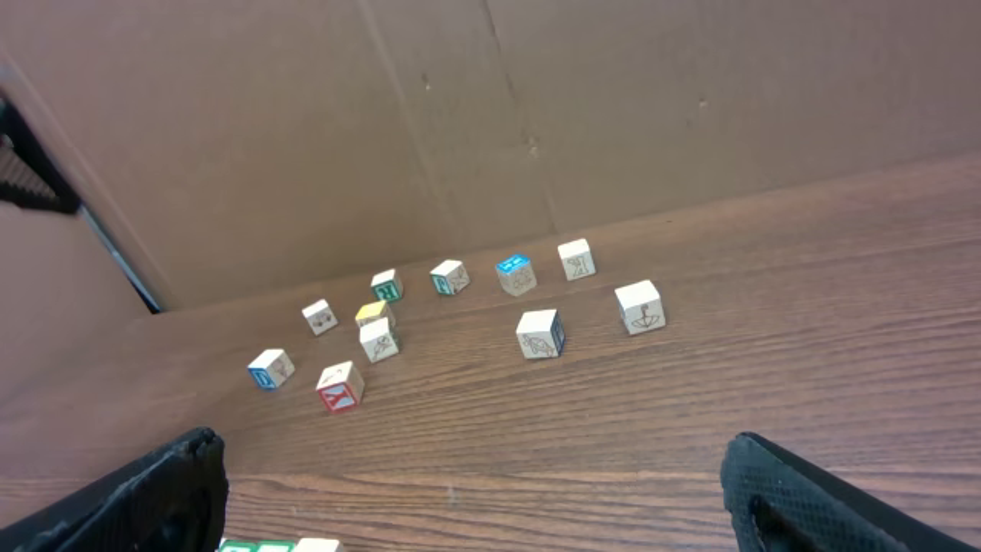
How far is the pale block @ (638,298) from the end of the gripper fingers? My estimate: 325 millimeters.
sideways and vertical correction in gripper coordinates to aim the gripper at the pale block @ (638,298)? Go 119 millimeters right and 110 millimeters down.
